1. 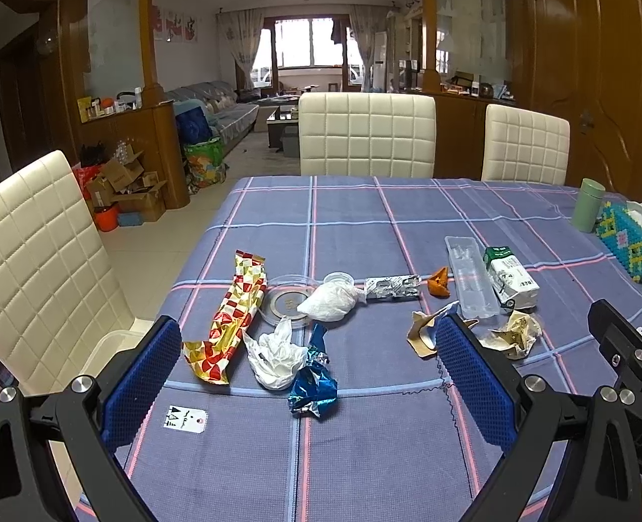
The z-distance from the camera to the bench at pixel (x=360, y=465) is 23 cm.
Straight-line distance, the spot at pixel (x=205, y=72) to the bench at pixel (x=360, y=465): 556 cm.
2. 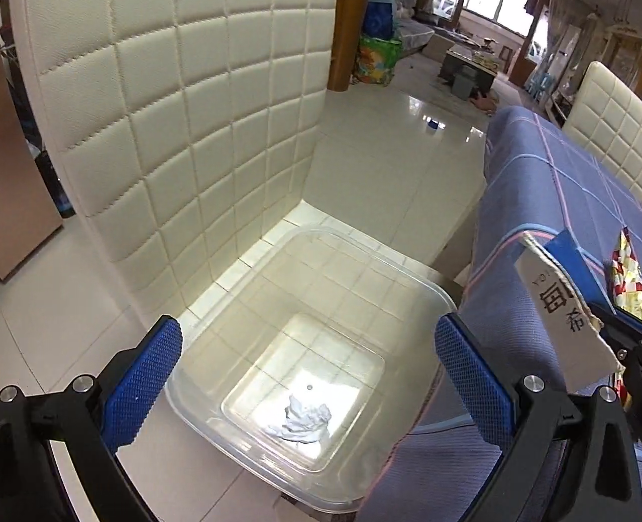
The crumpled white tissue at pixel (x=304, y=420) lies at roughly 36 cm from the camera.
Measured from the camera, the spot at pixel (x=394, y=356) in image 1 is 33 cm away.
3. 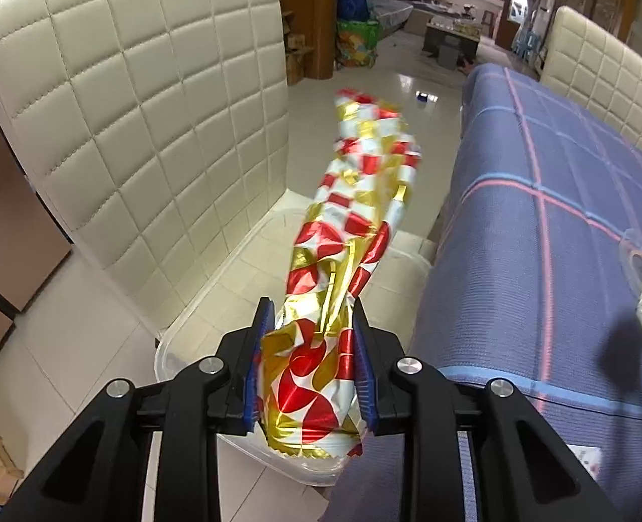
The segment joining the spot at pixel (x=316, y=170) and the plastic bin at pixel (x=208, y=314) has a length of 107 cm.
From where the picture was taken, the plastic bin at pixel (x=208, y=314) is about 47 cm away.
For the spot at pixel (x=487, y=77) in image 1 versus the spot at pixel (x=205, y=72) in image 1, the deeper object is the spot at pixel (x=205, y=72) in image 1.
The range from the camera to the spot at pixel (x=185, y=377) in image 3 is 7 cm.
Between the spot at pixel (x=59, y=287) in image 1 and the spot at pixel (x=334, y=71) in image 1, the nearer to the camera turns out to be the spot at pixel (x=59, y=287) in image 1.
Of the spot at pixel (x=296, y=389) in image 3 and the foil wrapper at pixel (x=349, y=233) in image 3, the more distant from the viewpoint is the foil wrapper at pixel (x=349, y=233) in image 3.
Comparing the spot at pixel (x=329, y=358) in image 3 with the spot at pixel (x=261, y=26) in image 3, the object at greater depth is the spot at pixel (x=261, y=26) in image 3.
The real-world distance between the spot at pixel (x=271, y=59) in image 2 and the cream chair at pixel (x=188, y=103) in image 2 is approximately 12 cm.
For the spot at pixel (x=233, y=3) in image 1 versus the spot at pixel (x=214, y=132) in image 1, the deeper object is the spot at pixel (x=233, y=3) in image 1.
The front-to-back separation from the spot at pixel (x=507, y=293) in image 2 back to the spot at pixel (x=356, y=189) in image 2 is 121 cm.
